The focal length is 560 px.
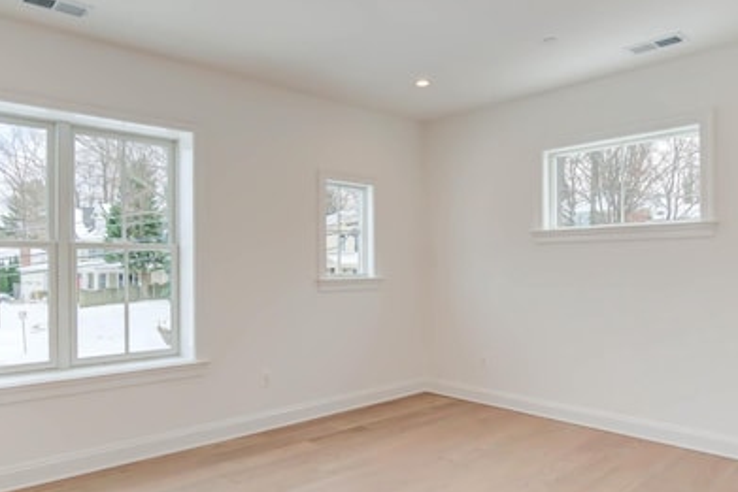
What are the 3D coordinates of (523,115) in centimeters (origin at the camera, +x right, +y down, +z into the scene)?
(134, -112, 487)

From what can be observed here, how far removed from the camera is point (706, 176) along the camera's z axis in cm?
375

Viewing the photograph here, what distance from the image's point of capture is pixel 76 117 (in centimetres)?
356

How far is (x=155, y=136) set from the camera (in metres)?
4.04

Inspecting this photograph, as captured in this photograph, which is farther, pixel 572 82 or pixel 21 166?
pixel 572 82

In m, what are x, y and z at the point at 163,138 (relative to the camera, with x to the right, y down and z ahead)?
(-1.49, -0.77, 4.09)

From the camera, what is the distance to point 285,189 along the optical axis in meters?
4.54

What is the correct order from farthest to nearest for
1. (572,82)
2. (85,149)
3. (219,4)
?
(572,82), (85,149), (219,4)

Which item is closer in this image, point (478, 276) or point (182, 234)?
point (182, 234)

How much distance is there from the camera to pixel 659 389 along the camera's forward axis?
12.9ft

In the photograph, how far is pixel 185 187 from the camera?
13.4ft

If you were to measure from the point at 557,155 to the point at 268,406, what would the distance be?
315 cm

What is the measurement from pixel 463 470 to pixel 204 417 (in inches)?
73.7

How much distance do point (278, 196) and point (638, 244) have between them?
2.78m

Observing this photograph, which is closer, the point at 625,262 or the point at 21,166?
the point at 21,166

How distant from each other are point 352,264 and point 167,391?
205 cm

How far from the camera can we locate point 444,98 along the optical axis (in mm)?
4891

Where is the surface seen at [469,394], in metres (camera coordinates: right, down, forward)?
(0.95, 1.42, 5.19)

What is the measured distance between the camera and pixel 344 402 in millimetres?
4839

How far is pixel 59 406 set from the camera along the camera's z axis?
3340 mm

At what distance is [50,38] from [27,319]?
171cm

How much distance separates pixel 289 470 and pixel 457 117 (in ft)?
11.7

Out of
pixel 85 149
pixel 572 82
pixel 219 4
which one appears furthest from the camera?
pixel 572 82
